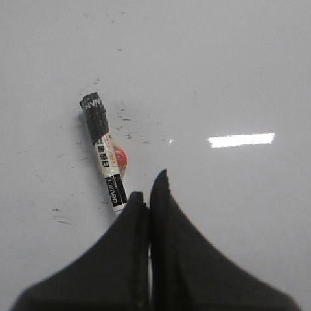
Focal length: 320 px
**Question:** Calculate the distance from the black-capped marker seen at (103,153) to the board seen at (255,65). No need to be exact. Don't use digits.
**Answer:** One hundred eighty-three millimetres.

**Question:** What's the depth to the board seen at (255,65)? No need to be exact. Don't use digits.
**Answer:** Three hundred thirty-two millimetres.

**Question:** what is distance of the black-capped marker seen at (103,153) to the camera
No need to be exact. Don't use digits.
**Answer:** Two hundred ninety-five millimetres.

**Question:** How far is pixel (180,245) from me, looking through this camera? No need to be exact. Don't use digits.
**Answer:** Eighty-one millimetres.

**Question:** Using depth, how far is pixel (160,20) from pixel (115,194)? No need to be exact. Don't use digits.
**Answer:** One hundred eighty-nine millimetres.

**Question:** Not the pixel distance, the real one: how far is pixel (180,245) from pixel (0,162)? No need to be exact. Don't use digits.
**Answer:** Two hundred eighty-eight millimetres.

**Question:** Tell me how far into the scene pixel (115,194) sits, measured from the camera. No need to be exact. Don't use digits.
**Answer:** Two hundred ninety-four millimetres.

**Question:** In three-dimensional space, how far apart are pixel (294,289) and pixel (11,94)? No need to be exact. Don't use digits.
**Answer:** Three hundred forty-one millimetres.

